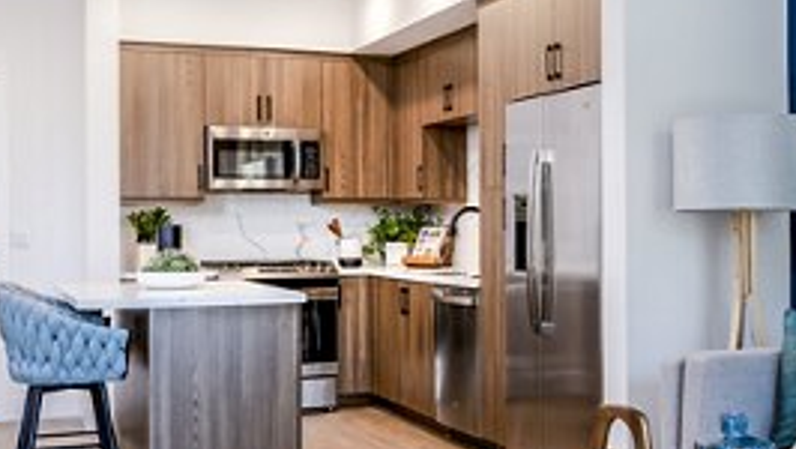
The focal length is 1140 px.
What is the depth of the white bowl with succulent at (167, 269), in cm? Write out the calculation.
Opposite edges: (136, 275), (206, 275)
Real size: about 31.5 cm
Size in the image = 206 - 136 = 70 px
Depth = focal length * real size / size in the image = 1140 * 31.5 / 70 = 513.0 cm
